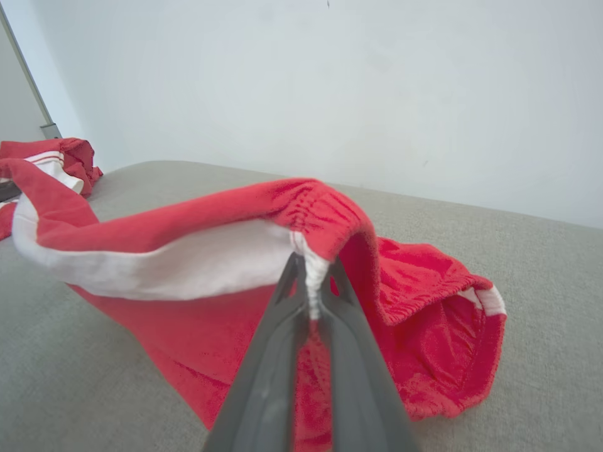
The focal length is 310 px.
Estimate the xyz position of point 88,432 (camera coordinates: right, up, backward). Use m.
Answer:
(-0.135, -0.130, -0.189)

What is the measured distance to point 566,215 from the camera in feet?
1.48

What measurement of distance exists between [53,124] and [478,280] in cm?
130.4

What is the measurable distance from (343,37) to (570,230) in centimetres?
44.8

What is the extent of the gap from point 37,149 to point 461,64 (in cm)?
63.2

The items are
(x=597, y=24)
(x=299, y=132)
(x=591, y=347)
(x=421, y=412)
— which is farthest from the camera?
(x=299, y=132)

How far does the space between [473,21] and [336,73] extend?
0.23 meters

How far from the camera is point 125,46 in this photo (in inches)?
32.29

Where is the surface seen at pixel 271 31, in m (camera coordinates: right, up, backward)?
(-0.053, 0.360, -0.598)

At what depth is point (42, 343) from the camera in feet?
0.84

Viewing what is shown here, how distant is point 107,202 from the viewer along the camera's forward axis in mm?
472

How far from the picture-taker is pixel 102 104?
0.98 metres

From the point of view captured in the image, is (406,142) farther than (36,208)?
Yes

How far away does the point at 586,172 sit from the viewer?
417 millimetres

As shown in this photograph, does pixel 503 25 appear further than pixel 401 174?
No

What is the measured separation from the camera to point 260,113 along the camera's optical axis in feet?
2.26

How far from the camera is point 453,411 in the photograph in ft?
0.51
